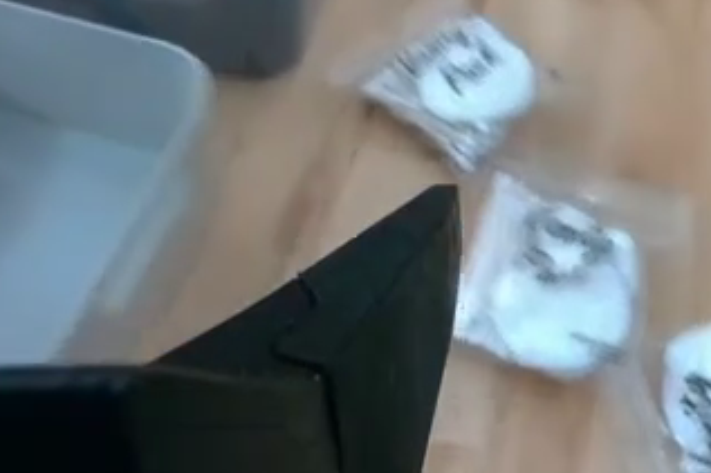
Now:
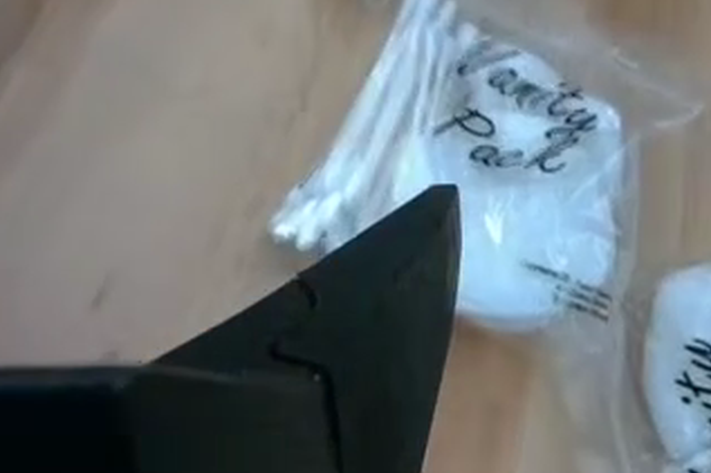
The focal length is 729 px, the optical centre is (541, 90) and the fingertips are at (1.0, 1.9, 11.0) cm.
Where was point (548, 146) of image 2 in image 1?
[583, 263]
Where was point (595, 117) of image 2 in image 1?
[613, 241]
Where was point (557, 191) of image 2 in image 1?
[591, 290]
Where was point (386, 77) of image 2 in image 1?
[484, 234]
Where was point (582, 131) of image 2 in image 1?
[605, 251]
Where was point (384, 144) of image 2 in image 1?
[485, 276]
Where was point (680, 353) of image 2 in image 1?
[681, 383]
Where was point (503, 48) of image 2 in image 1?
[553, 205]
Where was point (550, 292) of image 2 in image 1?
[588, 351]
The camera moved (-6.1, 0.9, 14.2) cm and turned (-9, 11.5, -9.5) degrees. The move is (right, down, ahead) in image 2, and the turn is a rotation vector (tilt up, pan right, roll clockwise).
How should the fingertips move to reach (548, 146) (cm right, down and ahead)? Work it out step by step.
In image 1: (583, 263)
Lens distortion: small
Without the rotation = (583, 263) rotated by (9, -11.5, 9.5) degrees = (418, 139)
Parallax in x = 418 - 548 = -130 px
Pixels from centre = 418 - 541 = -123 px
Depth = (focal length * move right - pixels from centre * move ahead) / parallax = (729 * (-6.1) - (-123) * 14.2) / (-130) = (-4446.9 - (-1746.6)) / (-130) = -2700.3 / (-130) = 20.8 cm
Right of the camera = (x - centre x) * depth / focal length = (548 - 541) * 20.8 / 729 = 0.2 cm
Down from the camera = (y - centre y) * depth / focal length = (146 - 90) * 20.8 / 729 = 1.6 cm
Offset = (right, down, depth) - fingertips = (0.2, 1.6, 20.8) - (1.0, 1.9, 11.0) = (-0.8, -0.3, 9.8) cm
If I closed now, would that point be between the fingertips? no
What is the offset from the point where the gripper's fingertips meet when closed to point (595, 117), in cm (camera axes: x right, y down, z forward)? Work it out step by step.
In image 1: (613, 241)
Lens distortion: small
Without the rotation = (613, 241) rotated by (9, -11.5, 9.5) degrees = (450, 122)
Parallax in x = 450 - 595 = -145 px
Pixels from centre = 450 - 541 = -91 px
Depth = (focal length * move right - pixels from centre * move ahead) / parallax = (729 * (-6.1) - (-91) * 14.2) / (-145) = (-4446.9 - (-1292.2)) / (-145) = -3154.7 / (-145) = 21.8 cm
Right of the camera = (x - centre x) * depth / focal length = (595 - 541) * 21.8 / 729 = 1.6 cm
Down from the camera = (y - centre y) * depth / focal length = (117 - 90) * 21.8 / 729 = 0.8 cm
Offset = (right, down, depth) - fingertips = (1.6, 0.8, 21.8) - (1.0, 1.9, 11.0) = (0.6, -1.1, 10.8) cm
If I closed now, would that point be between the fingertips? no
